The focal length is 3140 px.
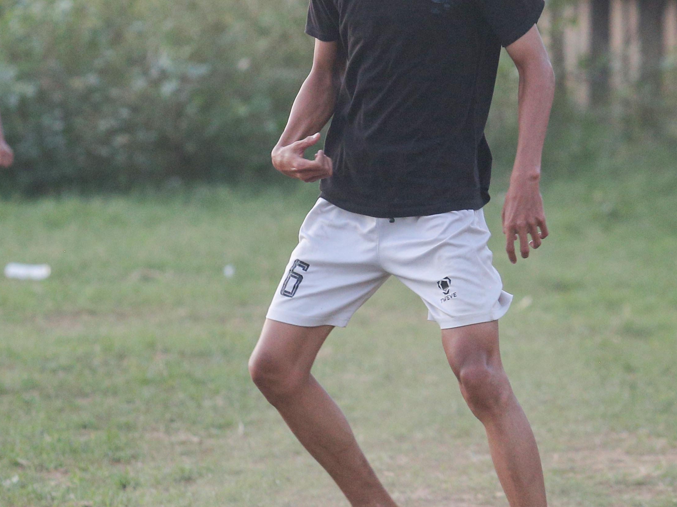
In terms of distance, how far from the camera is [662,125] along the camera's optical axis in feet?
80.5

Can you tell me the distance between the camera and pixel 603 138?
79.5 feet

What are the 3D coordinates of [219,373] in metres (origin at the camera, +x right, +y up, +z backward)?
(-0.52, -0.52, -13.67)

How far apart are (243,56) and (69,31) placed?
130cm

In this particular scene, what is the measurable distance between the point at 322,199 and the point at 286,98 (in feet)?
46.9

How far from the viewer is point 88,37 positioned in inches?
911

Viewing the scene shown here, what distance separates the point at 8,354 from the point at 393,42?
6.17 metres

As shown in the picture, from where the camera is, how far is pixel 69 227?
66.1 ft

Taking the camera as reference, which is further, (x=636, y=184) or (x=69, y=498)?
(x=636, y=184)

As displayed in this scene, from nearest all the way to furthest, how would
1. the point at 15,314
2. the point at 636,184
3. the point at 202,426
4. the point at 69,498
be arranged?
the point at 69,498 → the point at 202,426 → the point at 15,314 → the point at 636,184

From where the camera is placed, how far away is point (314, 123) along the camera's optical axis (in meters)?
8.99

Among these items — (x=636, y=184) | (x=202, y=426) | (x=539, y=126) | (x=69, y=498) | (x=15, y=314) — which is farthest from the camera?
(x=636, y=184)

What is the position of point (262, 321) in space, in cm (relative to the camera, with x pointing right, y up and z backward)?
(-38, -34, -1587)

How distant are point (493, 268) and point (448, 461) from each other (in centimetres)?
330

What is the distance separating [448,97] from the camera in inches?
334

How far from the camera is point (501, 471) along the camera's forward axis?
326 inches

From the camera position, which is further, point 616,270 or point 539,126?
point 616,270

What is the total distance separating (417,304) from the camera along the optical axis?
56.2 ft

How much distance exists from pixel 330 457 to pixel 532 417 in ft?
13.4

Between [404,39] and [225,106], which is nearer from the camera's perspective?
[404,39]

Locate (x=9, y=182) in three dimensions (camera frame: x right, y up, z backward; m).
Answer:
(-2.36, 0.51, -22.49)

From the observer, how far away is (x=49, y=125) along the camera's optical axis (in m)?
22.3

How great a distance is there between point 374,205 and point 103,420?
13.4 feet
